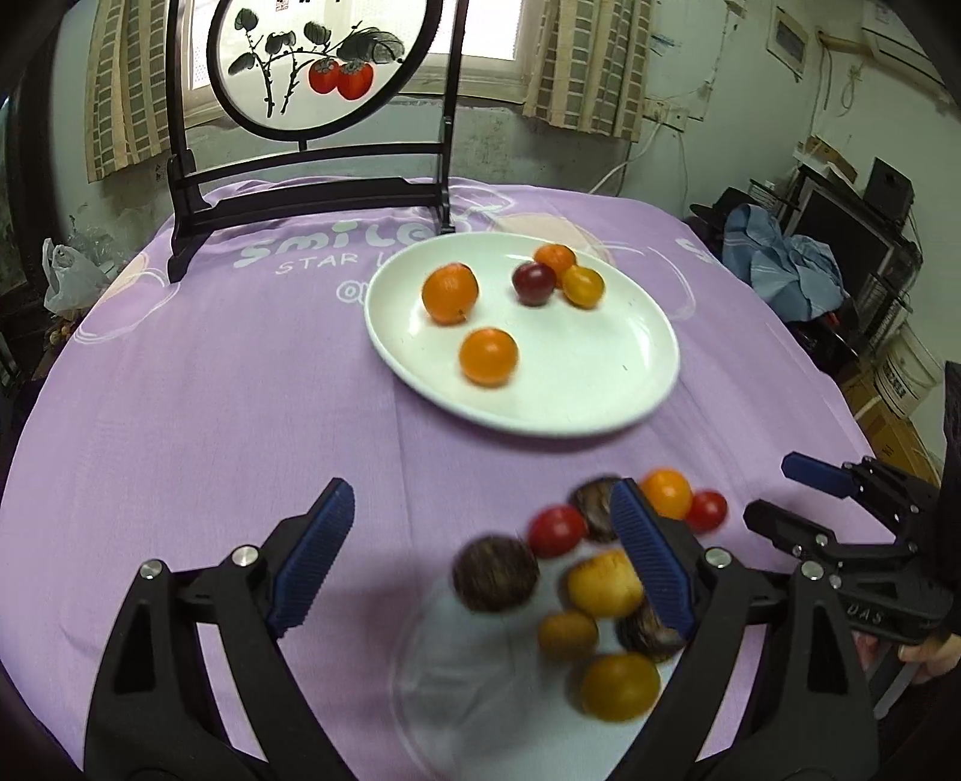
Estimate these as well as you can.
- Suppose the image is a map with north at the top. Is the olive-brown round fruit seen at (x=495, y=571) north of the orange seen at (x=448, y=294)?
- no
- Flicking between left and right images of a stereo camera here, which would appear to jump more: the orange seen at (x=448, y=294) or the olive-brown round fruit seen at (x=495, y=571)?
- the olive-brown round fruit
